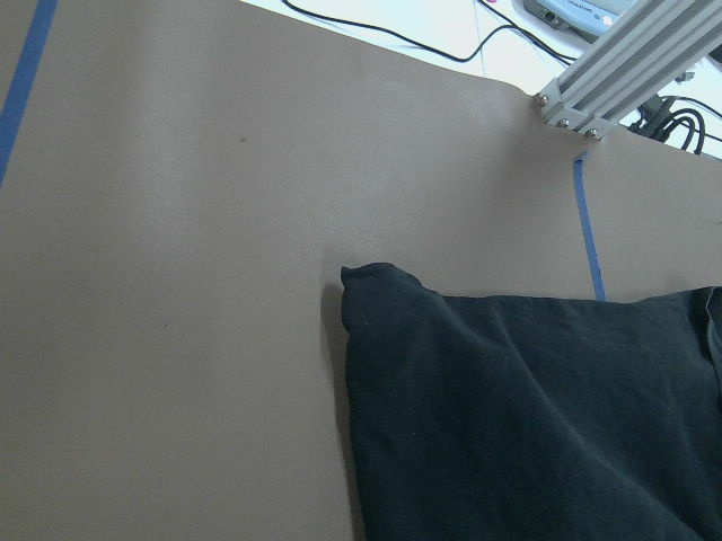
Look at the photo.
### I'd like to know how much farther the point at column 520, row 296 is than the point at column 304, row 453 from where the camera is. Answer in cm. Just the number.
9.3

### Tell me the distance from the camera to the point at column 355, row 245. Answer in cm. Just the number.
33.0

### camera to the point at column 164, row 404 longer than camera to the point at column 69, row 51? (yes/no)
no

### How far is it from the point at column 304, row 453 over to the point at column 642, row 315 in cm? Just the number.
28.5

